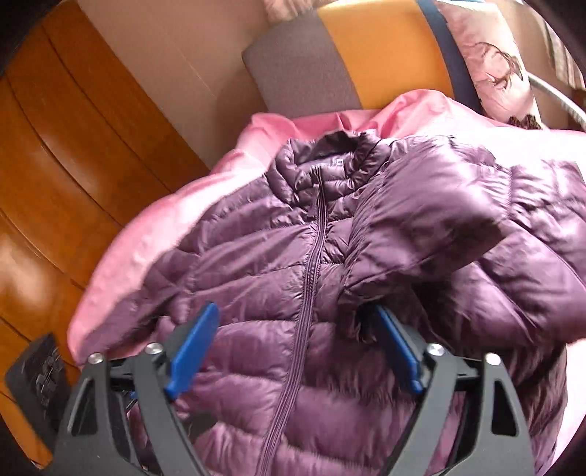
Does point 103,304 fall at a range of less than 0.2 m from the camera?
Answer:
no
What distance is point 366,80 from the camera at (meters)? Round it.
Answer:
0.63 m
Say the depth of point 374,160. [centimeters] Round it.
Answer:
22 cm
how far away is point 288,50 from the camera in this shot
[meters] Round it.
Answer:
0.63 m
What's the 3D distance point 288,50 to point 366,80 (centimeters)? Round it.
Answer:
33 cm
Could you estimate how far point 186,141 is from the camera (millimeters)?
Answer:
1367 mm
